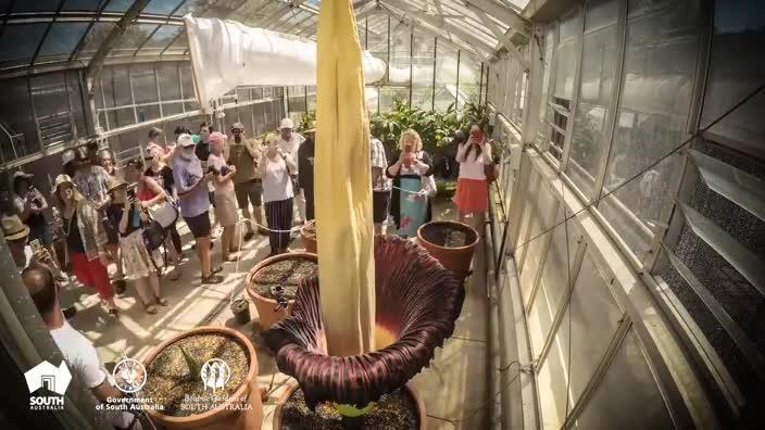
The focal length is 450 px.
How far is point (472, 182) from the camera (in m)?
5.914
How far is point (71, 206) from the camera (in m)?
4.458
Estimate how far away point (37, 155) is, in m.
6.387
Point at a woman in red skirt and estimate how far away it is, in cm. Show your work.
Pixel: (85, 240)
Edge pixels: (62, 175), (110, 314)
Size in pixels = sqrt((110 - 62)^2 + (314 - 175)^2) = 147 px
Real size: about 147.9 cm
Distance = focal length * real size / size in pixels = 450 * 147.9 / 147 = 452.8 cm
